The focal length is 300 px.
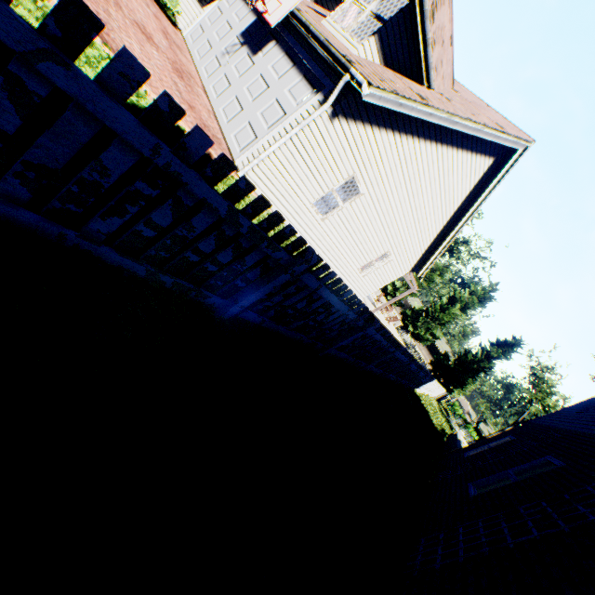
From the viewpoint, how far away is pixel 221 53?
1016cm

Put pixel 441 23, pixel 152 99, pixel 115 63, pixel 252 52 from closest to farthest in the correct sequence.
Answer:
pixel 115 63, pixel 152 99, pixel 441 23, pixel 252 52

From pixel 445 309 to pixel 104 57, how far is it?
1636 inches

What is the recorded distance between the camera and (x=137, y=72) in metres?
1.31

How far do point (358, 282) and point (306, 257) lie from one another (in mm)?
11828

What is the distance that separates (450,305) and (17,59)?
44.7 meters

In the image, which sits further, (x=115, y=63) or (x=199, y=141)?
(x=199, y=141)

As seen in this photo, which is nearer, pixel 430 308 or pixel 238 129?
pixel 238 129

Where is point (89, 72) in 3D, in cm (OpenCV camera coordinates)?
(-251, -272, 360)

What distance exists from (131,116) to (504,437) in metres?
12.8

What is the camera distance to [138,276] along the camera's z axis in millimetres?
2312

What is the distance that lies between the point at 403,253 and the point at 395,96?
781 centimetres

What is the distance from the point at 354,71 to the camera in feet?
20.3

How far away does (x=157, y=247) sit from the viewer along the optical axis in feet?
7.04

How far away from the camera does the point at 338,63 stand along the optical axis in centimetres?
659

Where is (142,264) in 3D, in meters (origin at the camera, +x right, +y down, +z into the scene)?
(-1.14, -0.24, 2.20)

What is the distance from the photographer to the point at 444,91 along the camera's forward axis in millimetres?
9086

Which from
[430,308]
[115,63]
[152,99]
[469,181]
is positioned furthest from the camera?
[430,308]

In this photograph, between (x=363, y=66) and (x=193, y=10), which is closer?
(x=363, y=66)

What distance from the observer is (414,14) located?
684 centimetres

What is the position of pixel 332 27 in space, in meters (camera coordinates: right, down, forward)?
(0.95, -7.33, 8.07)

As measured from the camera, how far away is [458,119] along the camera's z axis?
766cm

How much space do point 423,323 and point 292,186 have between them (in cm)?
3610
